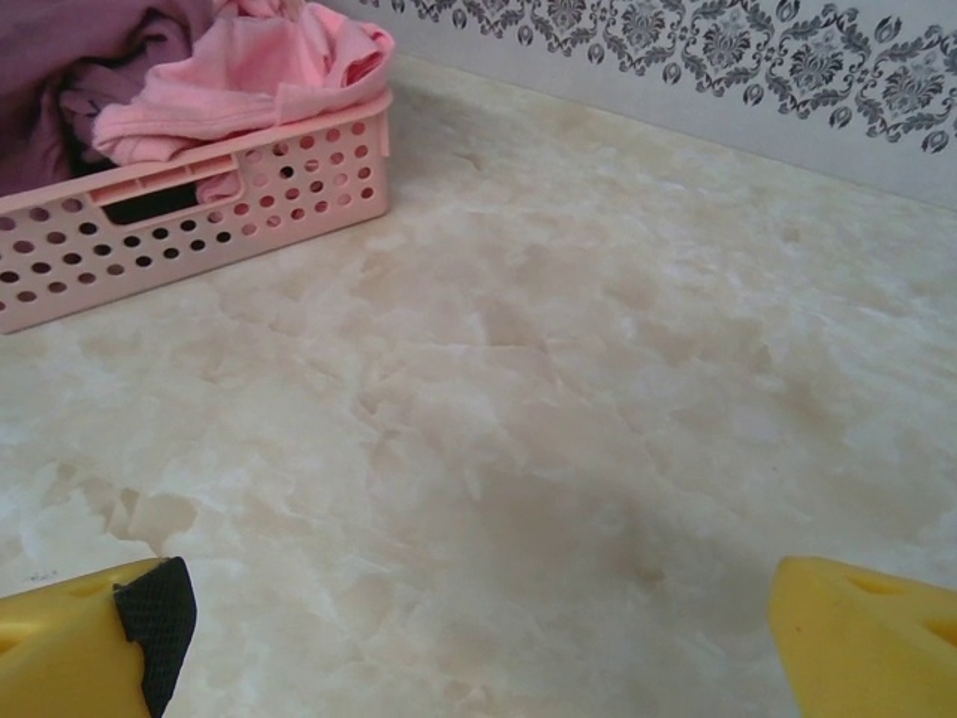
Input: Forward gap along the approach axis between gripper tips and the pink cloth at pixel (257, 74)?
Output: 30.1 cm.
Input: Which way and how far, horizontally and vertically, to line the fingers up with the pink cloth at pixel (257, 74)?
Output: 12.4 cm to the left, 7.7 cm up.
